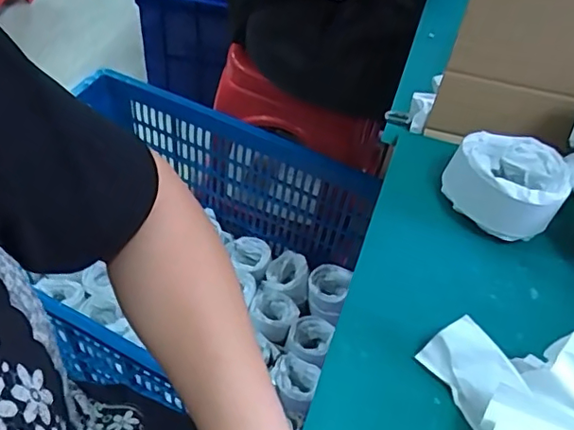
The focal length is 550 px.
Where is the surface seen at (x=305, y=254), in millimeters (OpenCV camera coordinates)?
(40, 87, 1220)

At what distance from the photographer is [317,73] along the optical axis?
2.896ft

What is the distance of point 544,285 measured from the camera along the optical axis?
18.91 inches

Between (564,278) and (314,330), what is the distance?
0.697 m

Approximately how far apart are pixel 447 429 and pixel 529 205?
0.623ft

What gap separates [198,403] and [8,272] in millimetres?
155

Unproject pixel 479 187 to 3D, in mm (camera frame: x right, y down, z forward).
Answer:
(161, -23, 477)

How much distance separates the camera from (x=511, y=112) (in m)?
0.558

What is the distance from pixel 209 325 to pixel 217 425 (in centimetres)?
5.8

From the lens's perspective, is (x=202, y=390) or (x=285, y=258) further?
(x=285, y=258)

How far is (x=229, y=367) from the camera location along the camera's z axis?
13.02 inches

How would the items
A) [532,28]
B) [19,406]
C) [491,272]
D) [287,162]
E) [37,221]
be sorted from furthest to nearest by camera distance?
[287,162]
[532,28]
[491,272]
[37,221]
[19,406]

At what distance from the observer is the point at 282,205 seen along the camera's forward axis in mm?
1157

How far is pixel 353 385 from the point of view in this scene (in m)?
0.411

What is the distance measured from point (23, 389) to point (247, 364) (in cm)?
14.0

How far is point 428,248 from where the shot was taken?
49.7 centimetres

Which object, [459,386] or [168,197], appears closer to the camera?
[168,197]

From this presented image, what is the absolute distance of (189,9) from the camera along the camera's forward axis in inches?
58.41

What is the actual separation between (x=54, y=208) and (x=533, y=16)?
1.980 ft

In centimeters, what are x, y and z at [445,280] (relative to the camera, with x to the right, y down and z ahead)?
(13.2, 5.5, 47.3)

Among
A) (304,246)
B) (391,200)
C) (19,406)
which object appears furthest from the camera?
(304,246)

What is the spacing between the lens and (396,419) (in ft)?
1.296

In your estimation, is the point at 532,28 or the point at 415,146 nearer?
the point at 415,146
